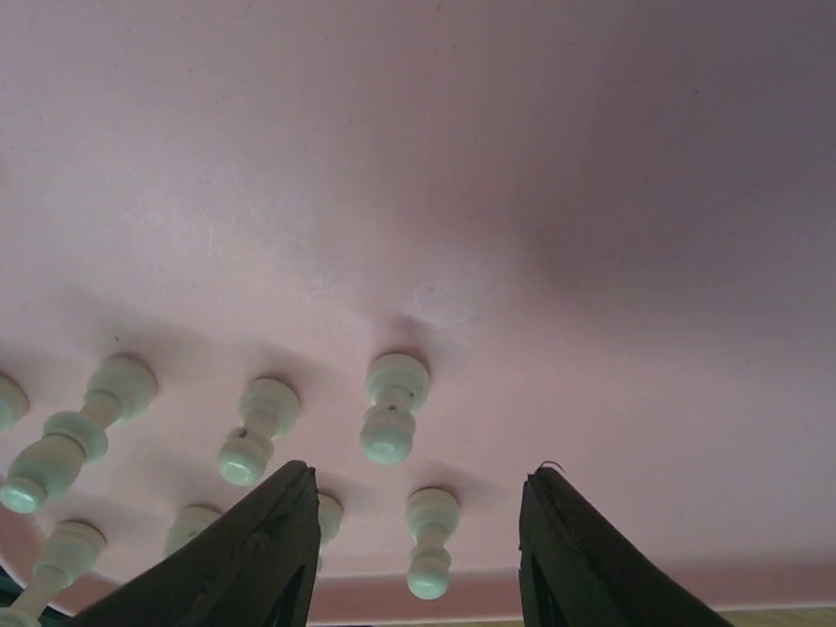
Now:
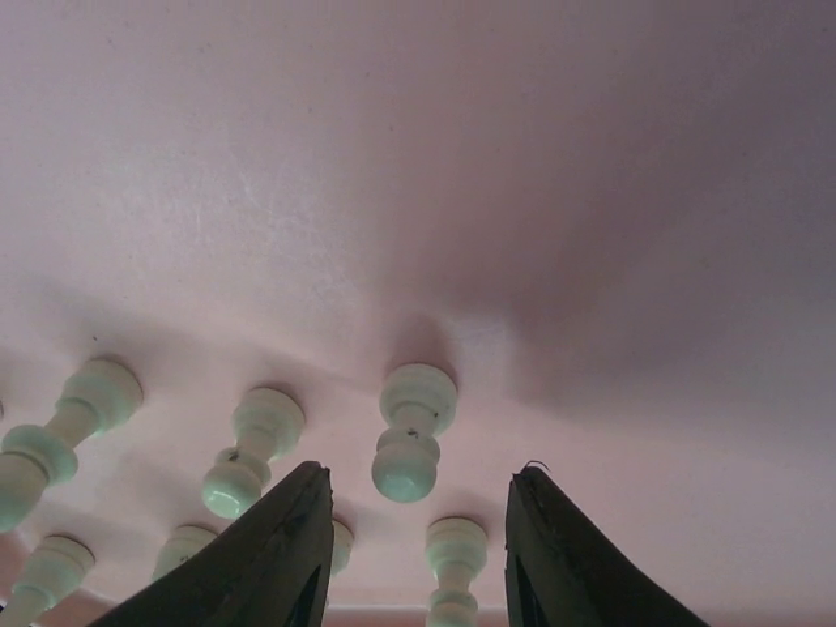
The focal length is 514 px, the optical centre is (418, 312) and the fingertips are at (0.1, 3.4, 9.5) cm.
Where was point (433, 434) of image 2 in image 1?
[410, 411]
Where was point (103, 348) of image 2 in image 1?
[124, 346]
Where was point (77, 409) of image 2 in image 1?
[104, 399]
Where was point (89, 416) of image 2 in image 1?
[114, 404]
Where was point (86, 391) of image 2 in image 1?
[111, 383]
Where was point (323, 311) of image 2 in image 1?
[316, 311]
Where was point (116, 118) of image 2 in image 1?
[143, 153]
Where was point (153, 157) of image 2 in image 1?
[173, 185]
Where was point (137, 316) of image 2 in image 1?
[155, 318]
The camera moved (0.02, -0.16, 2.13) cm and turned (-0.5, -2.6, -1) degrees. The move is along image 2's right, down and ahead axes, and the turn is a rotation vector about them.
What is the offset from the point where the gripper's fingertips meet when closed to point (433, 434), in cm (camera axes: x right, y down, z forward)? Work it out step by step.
Same point in image 1: (410, 411)
Lens distortion: small
Without the rotation = (410, 411) rotated by (0.5, 2.6, 1) degrees = (432, 406)
Parallax in y = 406 - 434 = -28 px
Pixels from centre = 406 - 312 = 94 px
Depth = (focal length * move down - pixels from centre * move ahead) / parallax = (514 * (-0.16) - 94 * 2.13) / (-28) = (-82.24 - 200.22) / (-28) = -282.46 / (-28) = 10.1 cm
Right of the camera = (x - centre x) * depth / focal length = (433 - 418) * 10.1 / 514 = 0.3 cm
Down from the camera = (y - centre y) * depth / focal length = (434 - 312) * 10.1 / 514 = 2.4 cm
Offset = (right, down, depth) - fingertips = (0.3, 2.4, 10.1) - (0.1, 3.4, 9.5) = (0.2, -1.0, 0.6) cm
Between the fingers? maybe
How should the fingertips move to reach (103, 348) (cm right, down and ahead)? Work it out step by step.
Same point in image 1: (124, 346)
Lens distortion: small
Without the rotation = (124, 346) rotated by (0.5, 2.6, 1) degrees = (154, 336)
Parallax in x = 154 - 103 = 51 px
Pixels from centre = 154 - 418 = -264 px
Depth = (focal length * move right - pixels from centre * move ahead) / parallax = (514 * 0.02 - (-264) * 2.13) / 51 = (10.28 - (-562.32)) / 51 = 572.6 / 51 = 11.2 cm
Right of the camera = (x - centre x) * depth / focal length = (103 - 418) * 11.2 / 514 = -6.9 cm
Down from the camera = (y - centre y) * depth / focal length = (348 - 312) * 11.2 / 514 = 0.8 cm
Offset = (right, down, depth) - fingertips = (-6.9, 0.8, 11.2) - (0.1, 3.4, 9.5) = (-7.0, -2.6, 1.7) cm
Between the fingers? no
